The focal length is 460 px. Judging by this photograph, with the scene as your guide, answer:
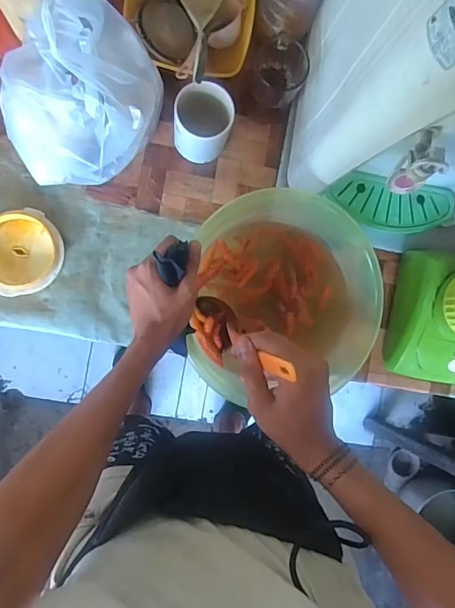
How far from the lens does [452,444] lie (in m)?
1.392

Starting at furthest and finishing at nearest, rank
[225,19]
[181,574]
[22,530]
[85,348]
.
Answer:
[85,348]
[225,19]
[181,574]
[22,530]

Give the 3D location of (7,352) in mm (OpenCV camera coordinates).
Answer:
(-690, 151, 1430)

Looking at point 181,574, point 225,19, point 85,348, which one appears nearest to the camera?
point 181,574

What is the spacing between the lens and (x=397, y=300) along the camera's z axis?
74.1cm

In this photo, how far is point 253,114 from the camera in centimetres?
70.7

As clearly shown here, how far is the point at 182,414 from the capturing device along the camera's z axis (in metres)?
1.489

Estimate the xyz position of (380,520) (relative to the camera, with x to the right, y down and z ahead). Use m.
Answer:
(0.137, 0.193, 0.406)

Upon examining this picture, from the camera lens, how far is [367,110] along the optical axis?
0.444m

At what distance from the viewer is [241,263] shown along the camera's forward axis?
66.8 centimetres

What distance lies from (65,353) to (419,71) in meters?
1.327

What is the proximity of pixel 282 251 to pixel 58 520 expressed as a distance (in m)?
0.468

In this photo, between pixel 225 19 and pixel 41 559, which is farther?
pixel 225 19

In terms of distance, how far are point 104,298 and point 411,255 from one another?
0.484 meters

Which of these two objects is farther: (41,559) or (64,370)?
(64,370)

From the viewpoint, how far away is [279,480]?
1.692 ft

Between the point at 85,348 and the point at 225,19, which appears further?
the point at 85,348

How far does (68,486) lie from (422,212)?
620mm

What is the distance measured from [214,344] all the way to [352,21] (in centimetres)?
42.0

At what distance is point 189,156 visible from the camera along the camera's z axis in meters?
0.709

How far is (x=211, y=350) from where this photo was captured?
636 millimetres

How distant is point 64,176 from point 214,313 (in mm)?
290

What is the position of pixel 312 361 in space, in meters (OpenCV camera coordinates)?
(0.079, 0.053, 0.421)
